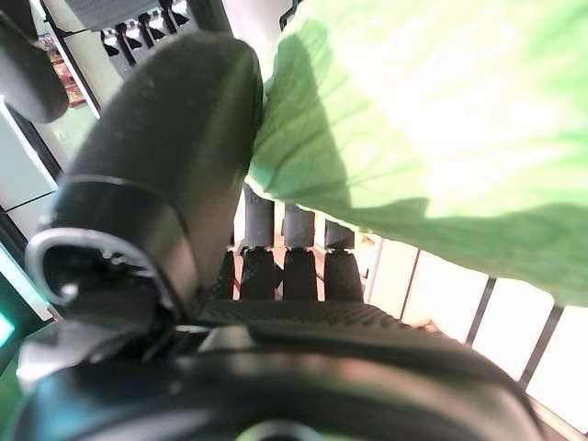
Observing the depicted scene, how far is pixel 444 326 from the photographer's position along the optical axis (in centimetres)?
39.4

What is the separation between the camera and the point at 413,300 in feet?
1.33
